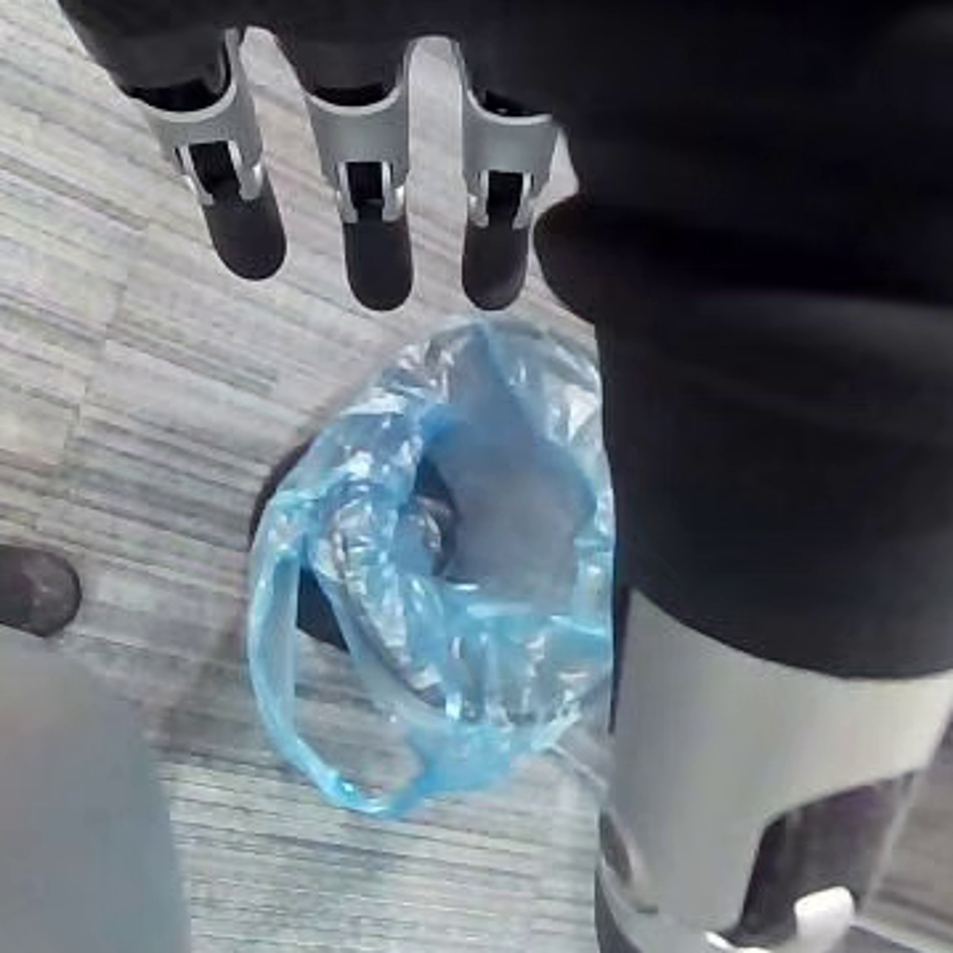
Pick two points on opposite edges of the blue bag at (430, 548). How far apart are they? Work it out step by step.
Actual size ≈ 22.6 cm
Edge pixels: (430, 338), (430, 795)
Size in pixels = 795 - 338 = 457 px
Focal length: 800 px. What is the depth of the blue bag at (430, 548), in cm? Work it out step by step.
Distance = focal length * actual size / size in pixels = 800 * 22.6 / 457 = 39.6 cm
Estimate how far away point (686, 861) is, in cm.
10.1
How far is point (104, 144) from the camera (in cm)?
57.8
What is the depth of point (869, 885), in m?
0.102
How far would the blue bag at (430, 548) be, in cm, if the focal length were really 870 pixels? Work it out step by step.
Distance = focal length * actual size / size in pixels = 870 * 22.6 / 457 = 43.0 cm
